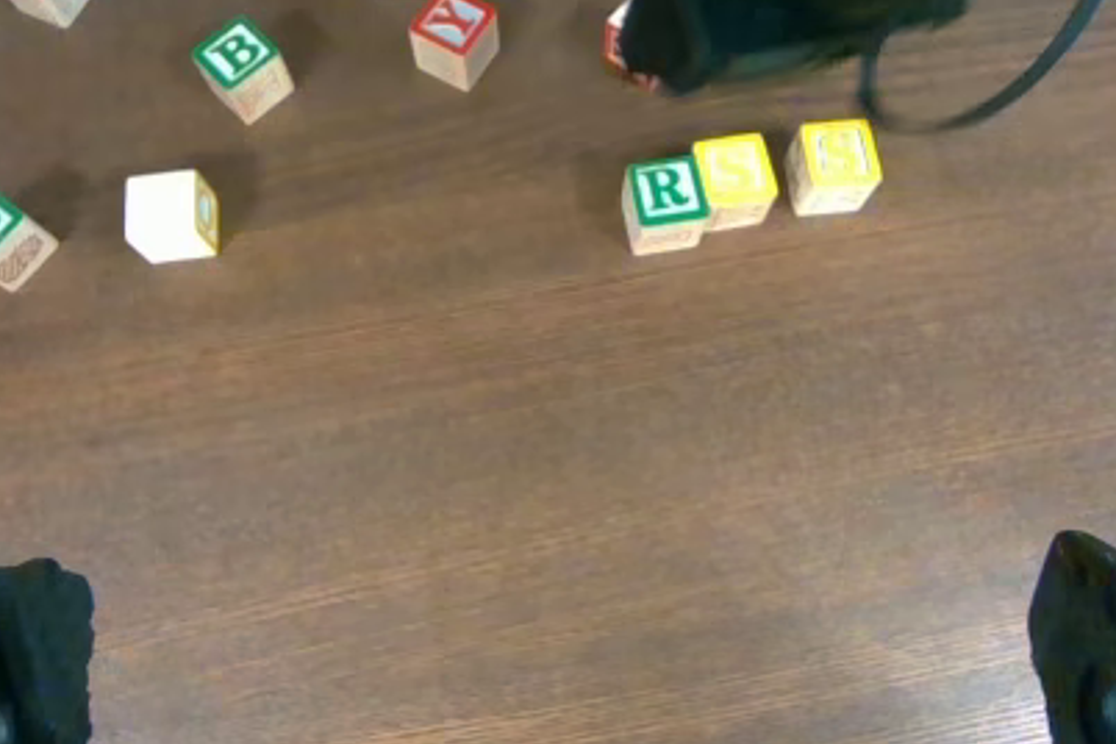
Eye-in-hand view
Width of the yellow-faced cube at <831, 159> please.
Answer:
around 37 millimeters
